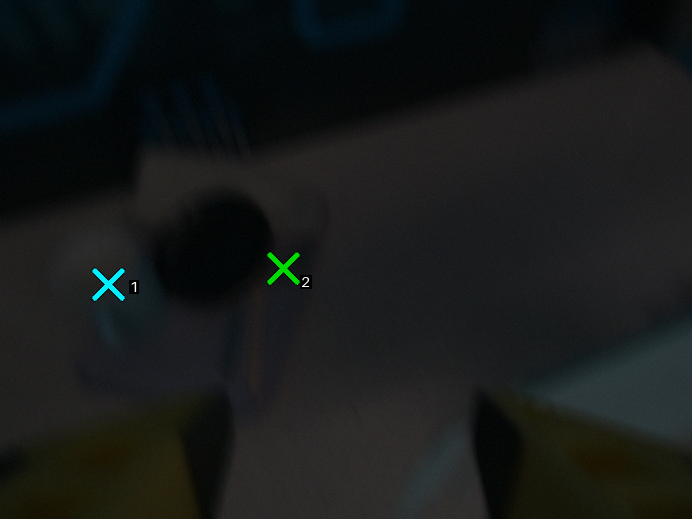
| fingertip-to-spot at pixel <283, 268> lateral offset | Left by 8 centimetres. |
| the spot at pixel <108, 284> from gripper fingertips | 41 centimetres. |
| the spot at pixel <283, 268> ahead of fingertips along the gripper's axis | 38 centimetres. |
